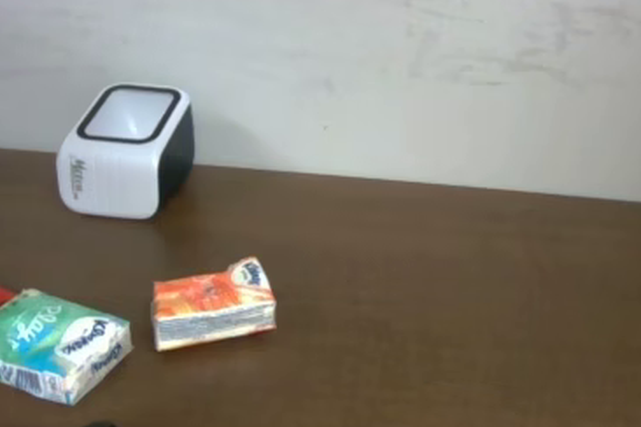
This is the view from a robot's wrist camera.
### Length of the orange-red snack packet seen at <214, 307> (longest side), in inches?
2.9 in

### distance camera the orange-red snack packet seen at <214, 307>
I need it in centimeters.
35.7 cm

